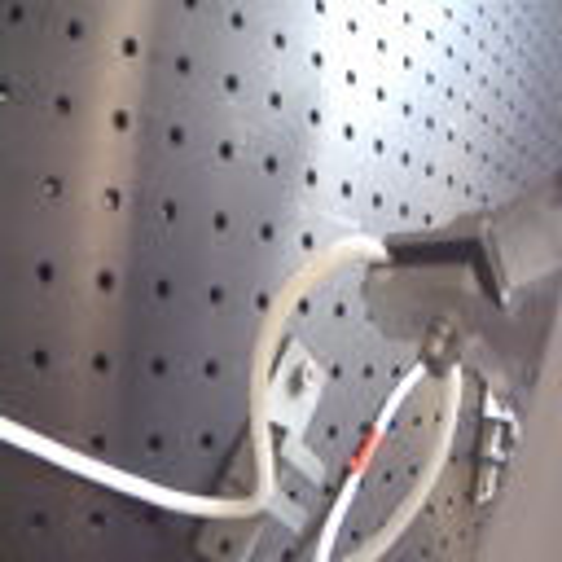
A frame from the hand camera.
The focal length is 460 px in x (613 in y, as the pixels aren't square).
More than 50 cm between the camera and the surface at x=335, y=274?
Nope

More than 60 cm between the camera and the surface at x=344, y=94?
Nope

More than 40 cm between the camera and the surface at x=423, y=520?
Nope

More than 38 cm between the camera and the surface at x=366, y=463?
Nope

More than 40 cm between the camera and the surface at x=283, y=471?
Nope

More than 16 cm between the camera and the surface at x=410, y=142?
Yep

